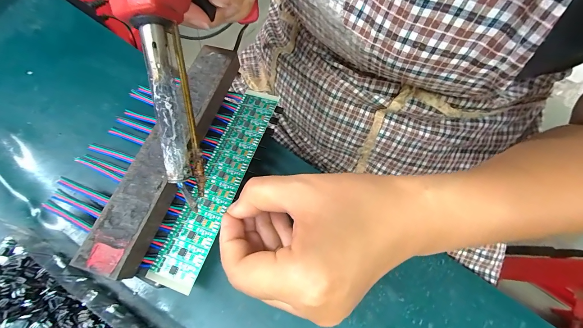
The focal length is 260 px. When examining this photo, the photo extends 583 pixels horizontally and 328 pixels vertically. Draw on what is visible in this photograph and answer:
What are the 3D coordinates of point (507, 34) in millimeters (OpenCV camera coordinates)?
(111, -67, 133)

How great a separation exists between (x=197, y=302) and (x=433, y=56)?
0.730 feet

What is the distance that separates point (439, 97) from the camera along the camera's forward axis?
0.234 metres

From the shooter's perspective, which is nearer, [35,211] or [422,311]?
[422,311]

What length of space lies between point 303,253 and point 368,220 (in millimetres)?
38

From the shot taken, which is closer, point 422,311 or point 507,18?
point 507,18

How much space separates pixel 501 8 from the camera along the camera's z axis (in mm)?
128

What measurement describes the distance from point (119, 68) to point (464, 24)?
0.293m

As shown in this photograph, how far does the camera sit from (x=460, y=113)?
0.779 feet

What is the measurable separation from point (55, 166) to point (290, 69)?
23.9 cm

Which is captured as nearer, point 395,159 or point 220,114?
point 220,114

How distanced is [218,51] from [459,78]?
188mm

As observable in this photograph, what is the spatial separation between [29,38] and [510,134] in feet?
1.717

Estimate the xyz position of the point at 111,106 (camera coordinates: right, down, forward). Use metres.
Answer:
(-0.169, -0.054, 0.244)

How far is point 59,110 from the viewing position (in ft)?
0.790

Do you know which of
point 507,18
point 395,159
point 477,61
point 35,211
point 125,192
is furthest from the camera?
point 395,159

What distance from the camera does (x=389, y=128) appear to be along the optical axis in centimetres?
26.6

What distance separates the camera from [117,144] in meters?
0.230

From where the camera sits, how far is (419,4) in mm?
143

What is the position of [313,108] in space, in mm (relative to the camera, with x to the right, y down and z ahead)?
(25, -62, 291)

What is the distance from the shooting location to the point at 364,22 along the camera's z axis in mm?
171

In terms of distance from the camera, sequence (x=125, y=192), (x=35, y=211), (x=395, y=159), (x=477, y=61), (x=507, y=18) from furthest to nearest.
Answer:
(x=395, y=159) > (x=35, y=211) > (x=125, y=192) > (x=477, y=61) > (x=507, y=18)

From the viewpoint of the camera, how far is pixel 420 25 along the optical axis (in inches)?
5.93
